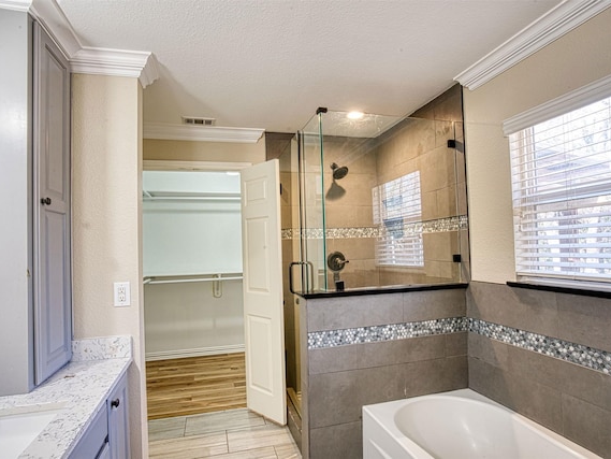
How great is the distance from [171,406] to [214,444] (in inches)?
29.4

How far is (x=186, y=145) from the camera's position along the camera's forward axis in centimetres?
291

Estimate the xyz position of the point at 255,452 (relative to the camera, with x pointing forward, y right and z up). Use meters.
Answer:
(2.26, -0.36, -1.57)

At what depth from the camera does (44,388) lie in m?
1.28

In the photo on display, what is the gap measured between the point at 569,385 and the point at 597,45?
1510 mm

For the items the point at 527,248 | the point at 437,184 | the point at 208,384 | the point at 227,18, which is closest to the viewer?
the point at 227,18

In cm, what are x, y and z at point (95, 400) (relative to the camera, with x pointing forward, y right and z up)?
(118, -79, -64)

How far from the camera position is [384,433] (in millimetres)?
1653

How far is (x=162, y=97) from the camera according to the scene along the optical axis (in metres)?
2.25

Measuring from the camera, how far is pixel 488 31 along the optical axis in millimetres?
1619

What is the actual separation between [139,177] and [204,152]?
124 cm

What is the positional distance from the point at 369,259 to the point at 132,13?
2.10 meters

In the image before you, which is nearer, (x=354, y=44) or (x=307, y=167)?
(x=354, y=44)

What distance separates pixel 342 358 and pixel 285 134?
209 centimetres

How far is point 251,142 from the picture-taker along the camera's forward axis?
3.04 metres

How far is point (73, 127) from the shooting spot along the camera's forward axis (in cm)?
166

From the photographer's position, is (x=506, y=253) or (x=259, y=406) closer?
(x=506, y=253)

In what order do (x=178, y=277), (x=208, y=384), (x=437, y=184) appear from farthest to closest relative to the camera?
(x=178, y=277)
(x=208, y=384)
(x=437, y=184)

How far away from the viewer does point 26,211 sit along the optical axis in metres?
1.26

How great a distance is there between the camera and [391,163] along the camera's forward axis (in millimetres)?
2658

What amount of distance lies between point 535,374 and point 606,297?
57cm

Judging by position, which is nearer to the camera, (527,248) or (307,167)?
(527,248)

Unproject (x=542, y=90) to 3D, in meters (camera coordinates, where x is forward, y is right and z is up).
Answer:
(1.63, 1.18, 0.69)
